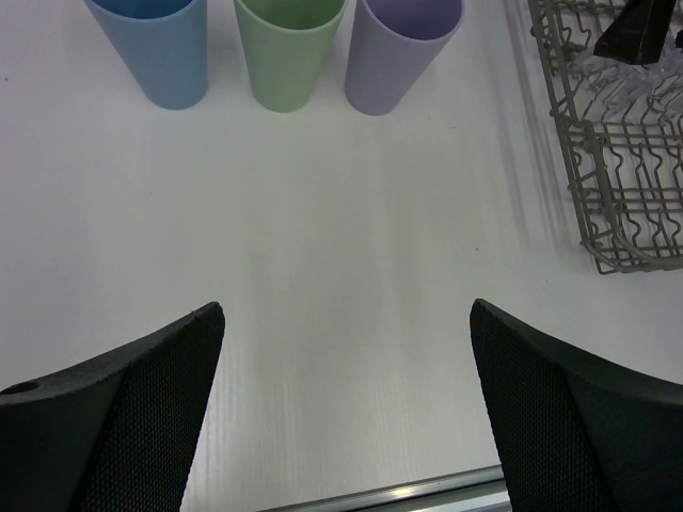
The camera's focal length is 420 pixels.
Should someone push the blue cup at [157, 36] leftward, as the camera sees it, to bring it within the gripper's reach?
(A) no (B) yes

A

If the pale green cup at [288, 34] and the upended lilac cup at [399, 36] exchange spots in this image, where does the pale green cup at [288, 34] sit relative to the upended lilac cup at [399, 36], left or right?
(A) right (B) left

A

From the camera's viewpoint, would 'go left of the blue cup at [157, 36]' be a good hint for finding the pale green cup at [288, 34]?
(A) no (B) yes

A

